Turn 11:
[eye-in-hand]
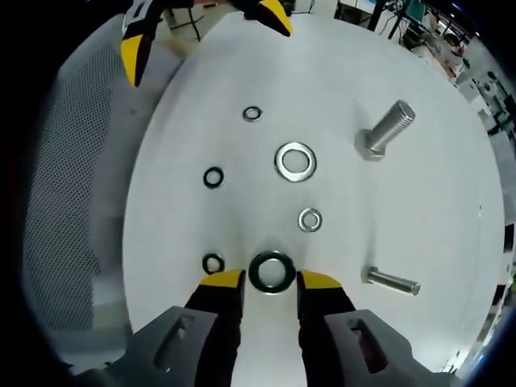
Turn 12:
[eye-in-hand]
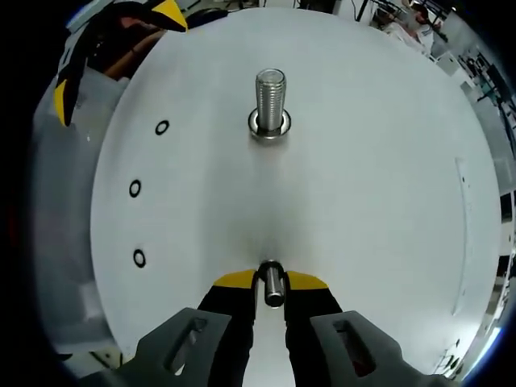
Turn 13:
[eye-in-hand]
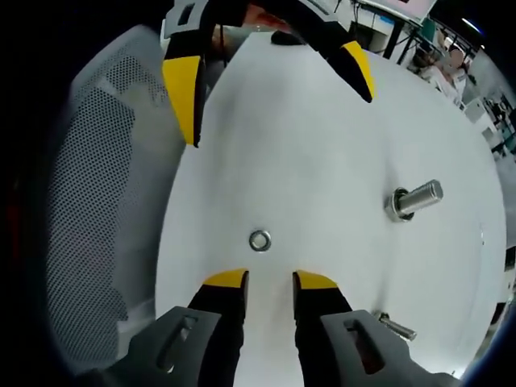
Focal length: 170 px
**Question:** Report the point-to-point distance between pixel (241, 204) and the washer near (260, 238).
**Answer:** 36 mm

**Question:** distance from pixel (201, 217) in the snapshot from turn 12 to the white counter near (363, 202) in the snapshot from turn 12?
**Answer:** 141 mm

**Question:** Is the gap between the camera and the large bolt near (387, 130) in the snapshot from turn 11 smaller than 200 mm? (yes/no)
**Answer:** Yes

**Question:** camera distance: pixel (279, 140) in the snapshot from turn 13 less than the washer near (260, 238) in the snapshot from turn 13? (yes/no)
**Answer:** No

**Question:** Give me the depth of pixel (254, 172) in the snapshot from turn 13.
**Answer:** 164 mm

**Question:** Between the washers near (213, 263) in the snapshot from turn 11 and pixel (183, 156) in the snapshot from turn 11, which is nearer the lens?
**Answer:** The washers near (213, 263) in the snapshot from turn 11

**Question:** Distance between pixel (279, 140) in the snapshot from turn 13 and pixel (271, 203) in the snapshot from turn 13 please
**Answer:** 69 mm

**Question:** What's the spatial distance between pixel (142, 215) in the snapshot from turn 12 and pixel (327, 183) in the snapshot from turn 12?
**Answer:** 175 mm

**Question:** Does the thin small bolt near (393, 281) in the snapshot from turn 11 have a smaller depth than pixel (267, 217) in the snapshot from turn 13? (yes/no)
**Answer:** Yes

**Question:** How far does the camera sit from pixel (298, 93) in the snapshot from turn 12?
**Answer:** 156 mm

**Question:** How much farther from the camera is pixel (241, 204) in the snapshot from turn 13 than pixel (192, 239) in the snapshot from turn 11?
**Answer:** 26 mm

